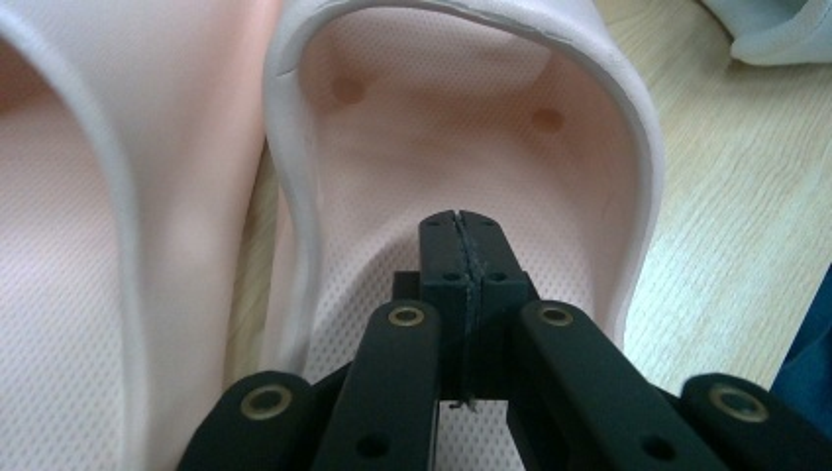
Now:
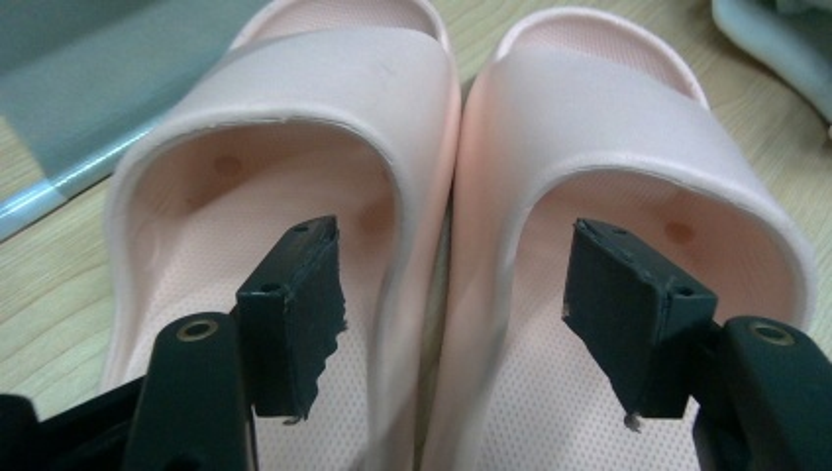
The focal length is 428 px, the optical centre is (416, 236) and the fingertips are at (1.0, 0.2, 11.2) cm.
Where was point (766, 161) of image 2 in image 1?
[663, 86]
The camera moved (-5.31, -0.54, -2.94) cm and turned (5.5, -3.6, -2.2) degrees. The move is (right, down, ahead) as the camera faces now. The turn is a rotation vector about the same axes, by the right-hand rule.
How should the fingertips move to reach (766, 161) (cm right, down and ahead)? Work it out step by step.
Match in image 1: (663, 86)
Lens distortion: small
Corrected for the turn = (663, 86) rotated by (-5.5, 3.6, 2.2) degrees = (698, 136)
Disparity in x = 698 - 766 = -68 px
Pixels from centre = 698 - 416 = 282 px
Depth = (focal length * move right - pixels from centre * move ahead) / disparity = (428 * (-5.31) - 282 * (-2.94)) / (-68) = (-2272.68 - (-829.08)) / (-68) = -1443.6 / (-68) = 21.2 cm
Right of the camera ~ 17.6 cm
Down from the camera ~ -3.7 cm
From the fingertips = (right, down, depth) - fingertips = (17.6, -3.7, 21.2) - (1.0, 0.2, 11.2) = (16.6, -3.9, 10.0) cm
Would closing now pinch that exact spot? no
